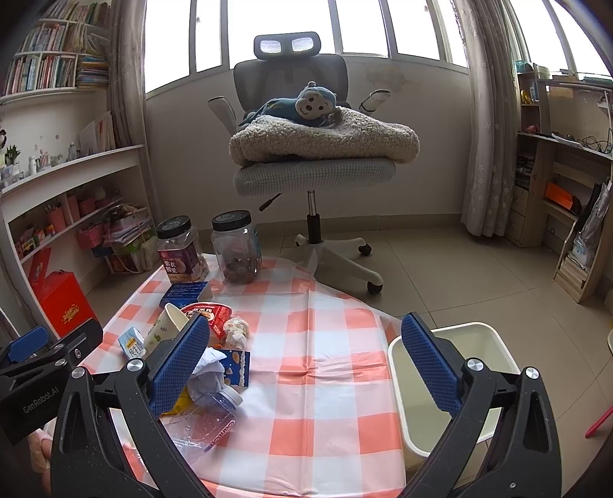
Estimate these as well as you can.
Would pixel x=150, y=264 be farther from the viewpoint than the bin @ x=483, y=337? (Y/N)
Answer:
Y.
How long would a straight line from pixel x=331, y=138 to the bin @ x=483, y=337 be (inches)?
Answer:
Looks like 22.8 in.
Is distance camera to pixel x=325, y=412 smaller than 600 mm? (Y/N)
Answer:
Y.
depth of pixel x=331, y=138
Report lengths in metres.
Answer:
It's about 0.561 m away.
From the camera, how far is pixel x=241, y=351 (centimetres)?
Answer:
Roughly 32.7 cm from the viewpoint.
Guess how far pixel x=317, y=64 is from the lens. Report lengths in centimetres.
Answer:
Its depth is about 85.8 cm.
